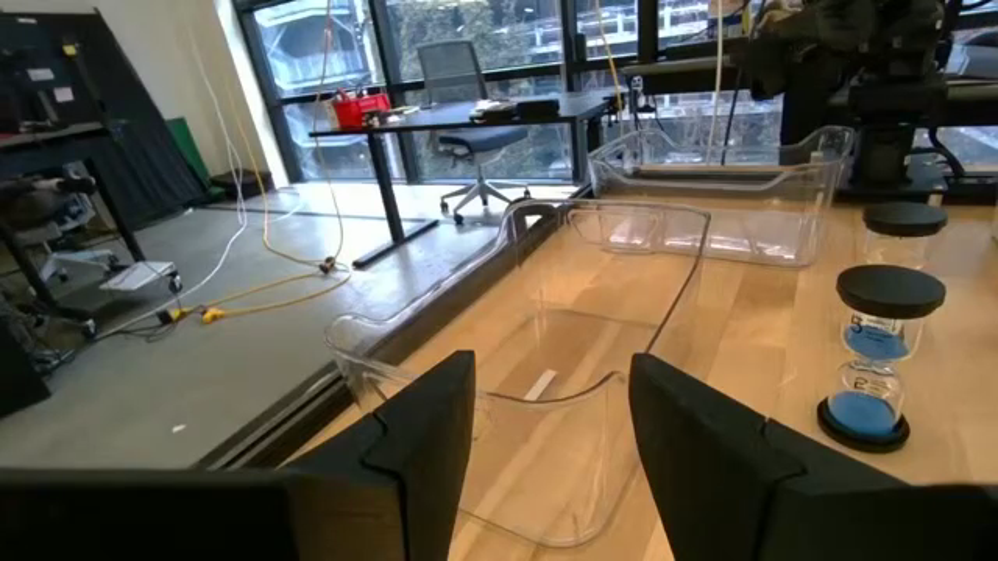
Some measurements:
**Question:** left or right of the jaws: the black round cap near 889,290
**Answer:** right

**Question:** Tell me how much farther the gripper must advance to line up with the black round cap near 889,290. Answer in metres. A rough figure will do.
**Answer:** 0.15

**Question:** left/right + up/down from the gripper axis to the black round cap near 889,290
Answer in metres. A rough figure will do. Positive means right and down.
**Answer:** [0.19, 0.04]

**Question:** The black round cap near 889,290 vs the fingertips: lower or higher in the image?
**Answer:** higher

